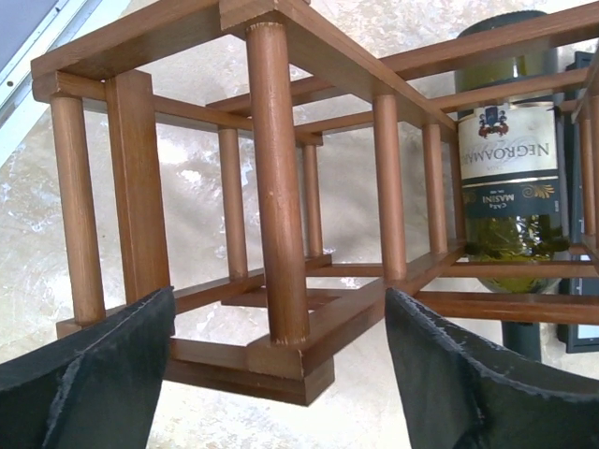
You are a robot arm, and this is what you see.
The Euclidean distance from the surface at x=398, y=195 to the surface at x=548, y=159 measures 16.0 centimetres.
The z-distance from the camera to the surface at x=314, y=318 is 14.0 centimetres.
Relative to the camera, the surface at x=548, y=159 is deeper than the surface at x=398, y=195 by 8.7 centimetres.
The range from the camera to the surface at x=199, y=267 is 34.3 centimetres.
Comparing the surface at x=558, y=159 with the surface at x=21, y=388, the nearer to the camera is the surface at x=21, y=388.
